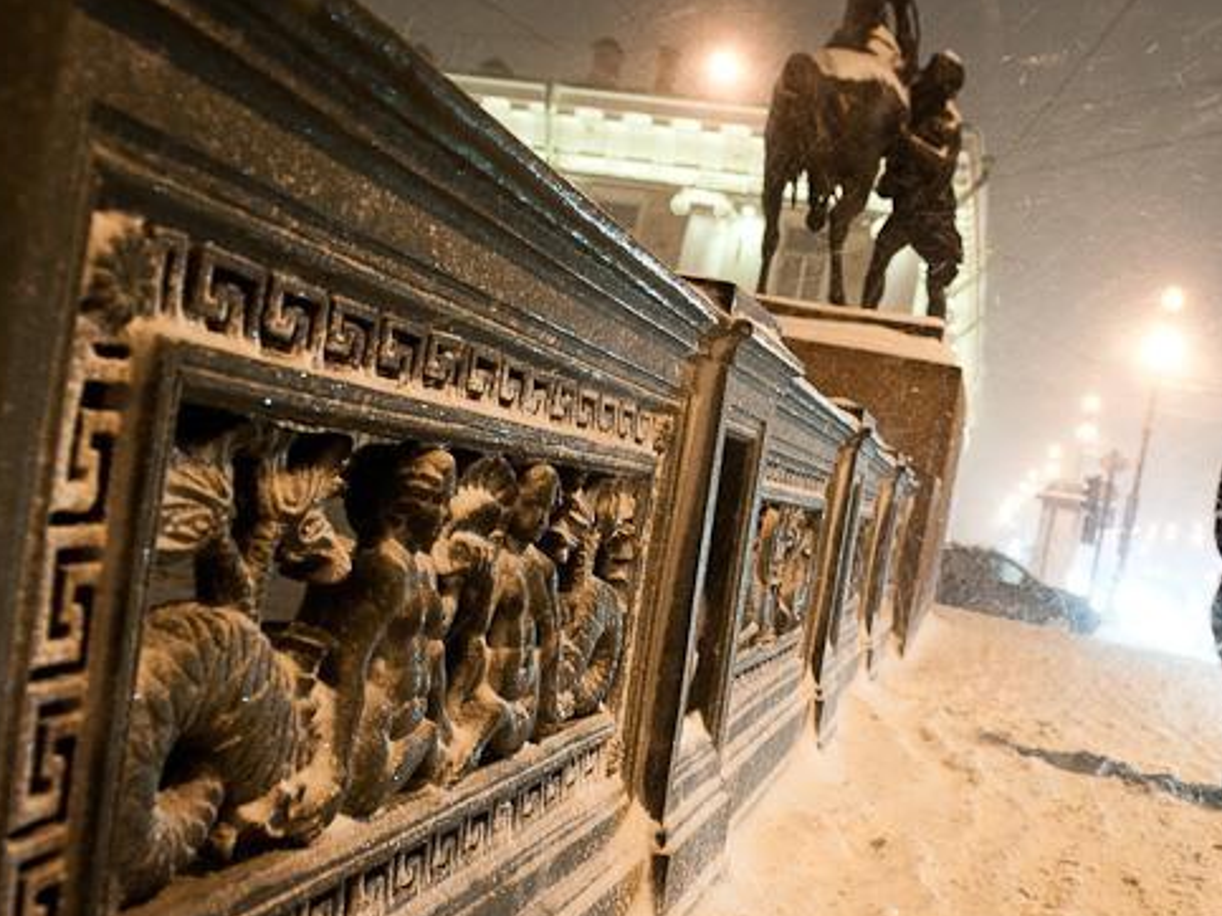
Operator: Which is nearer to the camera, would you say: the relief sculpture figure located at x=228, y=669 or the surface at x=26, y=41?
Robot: The surface at x=26, y=41
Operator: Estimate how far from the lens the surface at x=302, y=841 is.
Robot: 1.32 m
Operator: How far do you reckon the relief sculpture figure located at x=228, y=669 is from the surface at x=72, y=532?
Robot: 0.22 m
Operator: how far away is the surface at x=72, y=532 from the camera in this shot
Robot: 1.09 m
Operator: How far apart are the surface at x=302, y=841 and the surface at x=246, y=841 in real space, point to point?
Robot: 0.06 m
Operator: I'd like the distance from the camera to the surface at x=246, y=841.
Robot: 1.29 m
